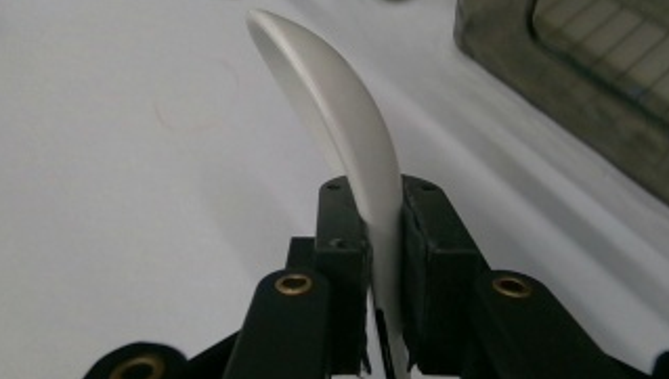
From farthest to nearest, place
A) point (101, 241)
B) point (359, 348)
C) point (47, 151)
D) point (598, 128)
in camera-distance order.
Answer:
point (47, 151)
point (101, 241)
point (598, 128)
point (359, 348)

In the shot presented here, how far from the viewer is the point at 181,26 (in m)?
0.219

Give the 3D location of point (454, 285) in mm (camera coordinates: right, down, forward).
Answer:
(19, 15, 73)

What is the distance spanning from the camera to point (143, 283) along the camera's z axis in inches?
6.64

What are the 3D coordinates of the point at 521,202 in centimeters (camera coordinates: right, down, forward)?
(6.5, 0.4, 15.8)

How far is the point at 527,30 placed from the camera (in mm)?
149

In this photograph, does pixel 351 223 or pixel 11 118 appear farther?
pixel 11 118

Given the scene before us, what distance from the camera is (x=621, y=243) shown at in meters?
0.148

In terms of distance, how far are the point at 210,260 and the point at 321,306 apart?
0.113 m

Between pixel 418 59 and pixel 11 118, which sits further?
pixel 11 118

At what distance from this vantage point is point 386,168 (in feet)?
0.302

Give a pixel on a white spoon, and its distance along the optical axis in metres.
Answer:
(338, 105), 0.091 metres

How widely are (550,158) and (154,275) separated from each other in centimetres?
15.1

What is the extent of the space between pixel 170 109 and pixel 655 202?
0.189 m

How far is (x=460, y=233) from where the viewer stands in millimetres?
77

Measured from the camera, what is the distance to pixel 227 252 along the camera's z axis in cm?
16.8

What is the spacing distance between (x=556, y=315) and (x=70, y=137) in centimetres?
20.9

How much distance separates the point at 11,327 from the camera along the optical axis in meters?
0.170
